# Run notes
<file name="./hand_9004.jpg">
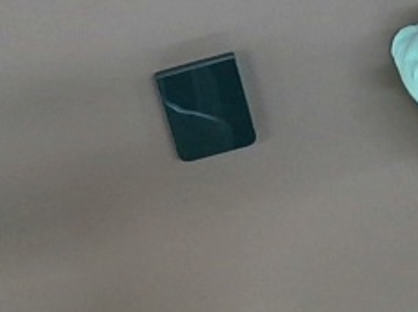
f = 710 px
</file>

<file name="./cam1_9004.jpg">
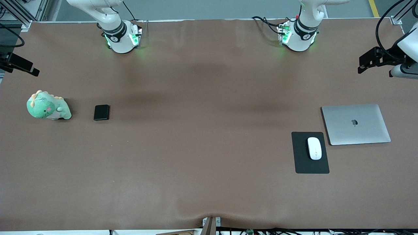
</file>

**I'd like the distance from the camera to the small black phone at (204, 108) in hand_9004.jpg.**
61.6 centimeters

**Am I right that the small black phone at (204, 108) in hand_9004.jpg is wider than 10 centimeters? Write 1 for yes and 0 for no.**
0

